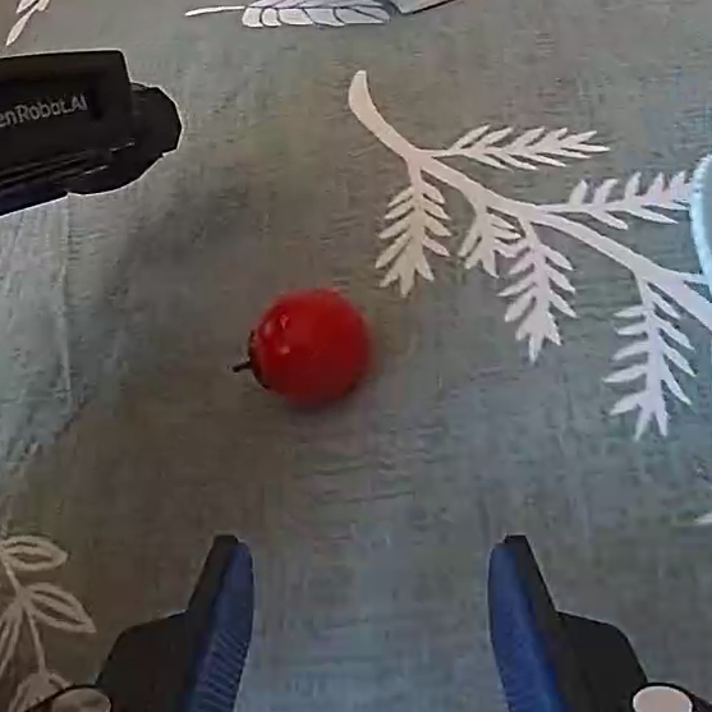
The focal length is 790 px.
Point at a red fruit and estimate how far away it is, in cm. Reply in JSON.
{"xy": [309, 347], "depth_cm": 17.7}
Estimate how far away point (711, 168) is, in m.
0.139
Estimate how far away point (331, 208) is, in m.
0.233
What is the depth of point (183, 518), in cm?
17.9
